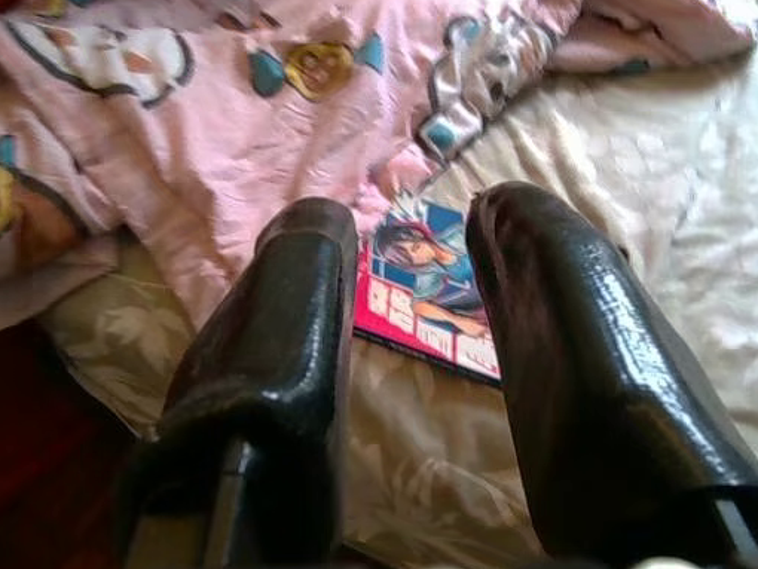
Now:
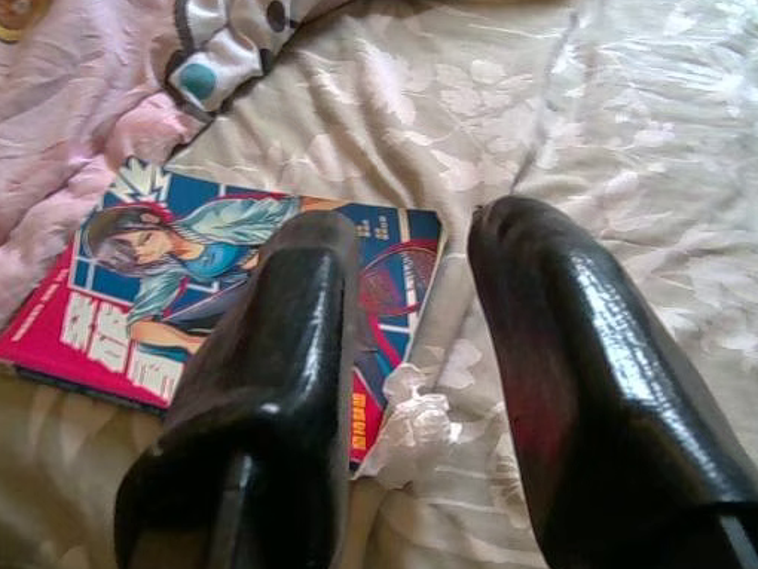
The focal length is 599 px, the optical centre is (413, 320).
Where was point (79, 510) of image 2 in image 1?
[380, 419]
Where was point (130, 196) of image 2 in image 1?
[402, 217]
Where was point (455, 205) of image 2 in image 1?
[631, 243]
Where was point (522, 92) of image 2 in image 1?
[678, 162]
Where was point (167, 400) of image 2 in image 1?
[445, 354]
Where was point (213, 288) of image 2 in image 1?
[466, 286]
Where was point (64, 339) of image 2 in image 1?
[371, 308]
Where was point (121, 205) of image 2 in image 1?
[397, 223]
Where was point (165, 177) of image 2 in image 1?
[425, 206]
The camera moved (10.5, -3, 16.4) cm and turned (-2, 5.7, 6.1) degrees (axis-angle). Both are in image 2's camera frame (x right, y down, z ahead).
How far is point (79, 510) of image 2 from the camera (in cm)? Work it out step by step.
Match in image 1: (380, 419)
Lens distortion: small
With the camera's turn undone = (380, 419) rotated by (2, -5.7, -6.1) degrees = (330, 405)
Parallax in x = 330 - 79 = 251 px
Pixels from centre = 330 - 413 = -83 px
Depth = (focal length × move right - pixels from centre × move ahead) / parallax = (599 × 10.5 - (-83) × 16.4) / 251 = (6289.5 - (-1361.2)) / 251 = 7650.7 / 251 = 30.5 cm
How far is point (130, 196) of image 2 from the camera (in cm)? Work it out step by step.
Match in image 1: (402, 217)
Lens distortion: small
With the camera's turn undone = (402, 217) rotated by (2, -5.7, -6.1) degrees = (330, 199)
Parallax in x = 330 - 130 = 200 px
Pixels from centre = 330 - 413 = -83 px
Depth = (focal length × move right - pixels from centre × move ahead) / parallax = (599 × 10.5 - (-83) × 16.4) / 200 = (6289.5 - (-1361.2)) / 200 = 7650.7 / 200 = 38.3 cm
